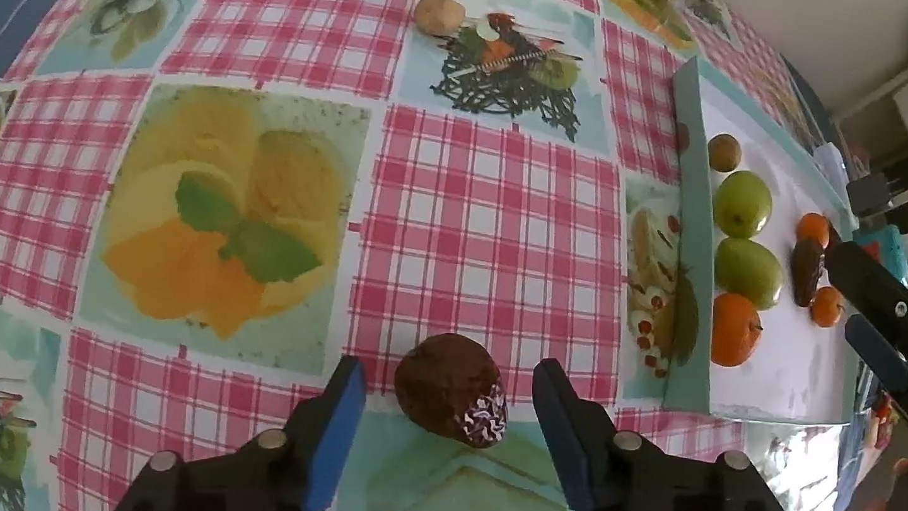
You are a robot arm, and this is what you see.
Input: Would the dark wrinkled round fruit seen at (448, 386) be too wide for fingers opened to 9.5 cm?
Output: nope
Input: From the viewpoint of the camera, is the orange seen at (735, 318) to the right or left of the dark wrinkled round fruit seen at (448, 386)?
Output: right
